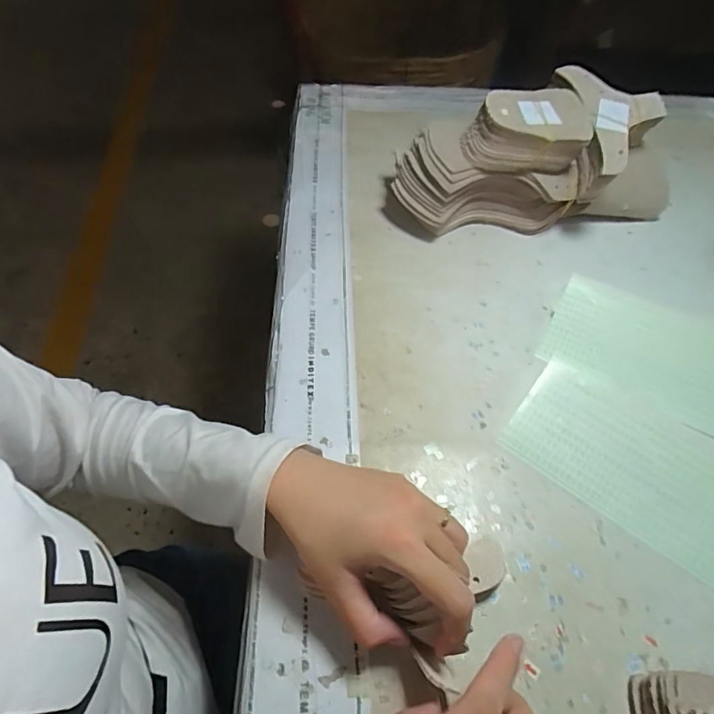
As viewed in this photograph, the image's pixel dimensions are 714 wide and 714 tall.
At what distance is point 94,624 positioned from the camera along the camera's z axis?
19.2 cm

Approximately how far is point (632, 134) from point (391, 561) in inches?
18.24

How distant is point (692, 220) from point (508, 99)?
0.27 metres

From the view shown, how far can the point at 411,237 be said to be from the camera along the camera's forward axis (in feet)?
1.60

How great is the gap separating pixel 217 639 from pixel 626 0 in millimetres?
1758

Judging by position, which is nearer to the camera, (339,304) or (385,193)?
(339,304)

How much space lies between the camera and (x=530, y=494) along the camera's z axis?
0.33 m

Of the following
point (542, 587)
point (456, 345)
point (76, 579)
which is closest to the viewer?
point (76, 579)

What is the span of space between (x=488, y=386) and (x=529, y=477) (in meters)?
0.08

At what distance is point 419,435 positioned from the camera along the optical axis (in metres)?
0.36

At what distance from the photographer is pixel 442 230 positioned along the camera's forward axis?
489 mm

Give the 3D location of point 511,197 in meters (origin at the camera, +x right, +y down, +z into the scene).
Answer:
(0.157, -0.162, 0.472)

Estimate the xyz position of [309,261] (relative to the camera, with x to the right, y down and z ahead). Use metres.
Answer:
(-0.047, -0.094, 0.459)

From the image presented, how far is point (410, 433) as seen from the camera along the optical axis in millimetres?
357

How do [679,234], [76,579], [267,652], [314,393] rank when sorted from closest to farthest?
[76,579] → [267,652] → [314,393] → [679,234]

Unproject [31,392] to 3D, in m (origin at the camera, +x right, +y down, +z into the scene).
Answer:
(-0.191, 0.021, 0.273)

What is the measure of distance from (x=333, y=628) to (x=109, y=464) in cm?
19.0

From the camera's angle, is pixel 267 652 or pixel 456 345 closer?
pixel 267 652

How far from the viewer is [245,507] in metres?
0.27

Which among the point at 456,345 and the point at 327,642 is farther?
the point at 456,345

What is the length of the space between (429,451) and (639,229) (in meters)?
0.37

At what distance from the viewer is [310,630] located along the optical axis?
0.28 meters

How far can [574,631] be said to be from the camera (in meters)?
0.29
